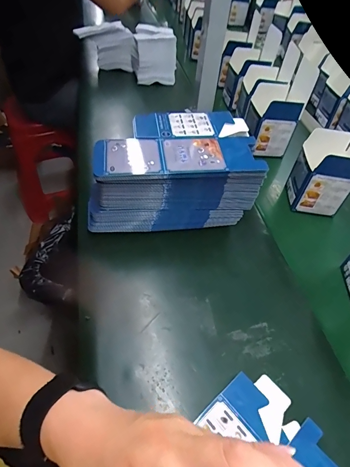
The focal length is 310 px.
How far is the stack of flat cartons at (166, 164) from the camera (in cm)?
50.9
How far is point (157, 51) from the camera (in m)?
0.815
